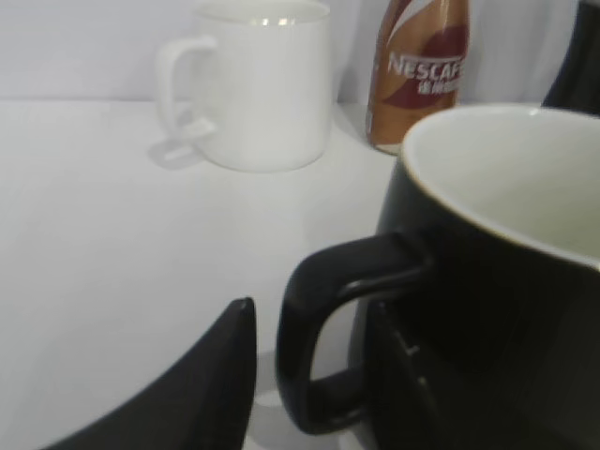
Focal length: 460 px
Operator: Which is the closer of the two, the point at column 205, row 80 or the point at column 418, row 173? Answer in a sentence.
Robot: Comparing how far the point at column 205, row 80 and the point at column 418, row 173 are from the camera, the nearer is the point at column 418, row 173.
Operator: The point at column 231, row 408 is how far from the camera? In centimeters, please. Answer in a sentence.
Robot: The camera sees the point at column 231, row 408 at a depth of 8.8 centimetres.
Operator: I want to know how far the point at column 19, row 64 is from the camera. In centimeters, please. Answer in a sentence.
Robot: The image puts the point at column 19, row 64 at a depth of 35.3 centimetres.
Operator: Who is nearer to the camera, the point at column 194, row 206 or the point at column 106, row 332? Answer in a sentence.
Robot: Of the point at column 106, row 332 and the point at column 194, row 206, the one nearer the lens is the point at column 106, row 332.
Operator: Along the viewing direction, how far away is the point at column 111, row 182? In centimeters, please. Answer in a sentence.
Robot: The z-distance from the camera to the point at column 111, row 182 is 26.4 centimetres.
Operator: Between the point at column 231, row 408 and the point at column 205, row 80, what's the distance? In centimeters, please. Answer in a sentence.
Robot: The estimated distance from the point at column 205, row 80 to the point at column 231, row 408 is 21.0 centimetres.
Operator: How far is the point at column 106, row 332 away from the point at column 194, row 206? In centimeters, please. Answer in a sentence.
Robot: The segment joining the point at column 106, row 332 and the point at column 194, row 206 has a length of 8.9 centimetres.
